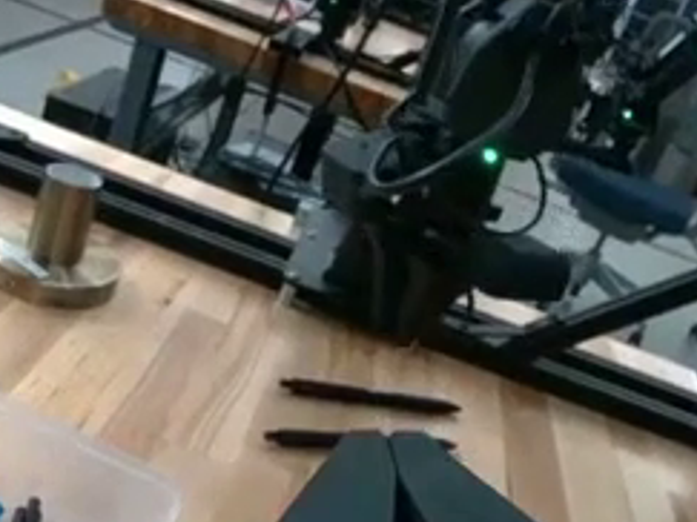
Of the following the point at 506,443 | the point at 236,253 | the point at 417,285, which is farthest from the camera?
the point at 236,253

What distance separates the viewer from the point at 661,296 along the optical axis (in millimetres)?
750

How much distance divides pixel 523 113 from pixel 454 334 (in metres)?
0.333

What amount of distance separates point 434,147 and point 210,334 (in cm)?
23.5

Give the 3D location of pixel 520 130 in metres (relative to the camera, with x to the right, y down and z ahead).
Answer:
(0.086, -0.065, 0.477)

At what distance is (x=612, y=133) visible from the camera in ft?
6.180

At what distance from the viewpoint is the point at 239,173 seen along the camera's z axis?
9.345ft

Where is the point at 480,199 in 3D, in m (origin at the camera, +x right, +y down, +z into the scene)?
(0.075, -0.034, 0.538)

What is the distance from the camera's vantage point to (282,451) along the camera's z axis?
56.7 cm

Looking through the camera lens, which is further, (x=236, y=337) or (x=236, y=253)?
(x=236, y=253)

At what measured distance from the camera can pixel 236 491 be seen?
1.696 feet

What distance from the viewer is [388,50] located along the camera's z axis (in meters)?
2.066

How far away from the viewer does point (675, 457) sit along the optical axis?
2.473 ft

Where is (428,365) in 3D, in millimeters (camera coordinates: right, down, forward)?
(64, 85, 748)

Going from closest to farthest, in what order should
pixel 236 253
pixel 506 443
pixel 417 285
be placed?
pixel 417 285, pixel 506 443, pixel 236 253

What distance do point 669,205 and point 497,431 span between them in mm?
2573

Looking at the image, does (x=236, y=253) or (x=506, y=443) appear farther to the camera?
(x=236, y=253)

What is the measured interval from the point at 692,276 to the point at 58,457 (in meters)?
0.513

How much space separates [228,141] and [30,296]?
7.832 ft

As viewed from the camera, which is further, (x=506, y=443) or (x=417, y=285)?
(x=506, y=443)

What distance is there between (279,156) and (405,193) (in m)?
2.747

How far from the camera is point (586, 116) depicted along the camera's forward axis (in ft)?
6.690

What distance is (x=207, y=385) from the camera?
0.607 metres
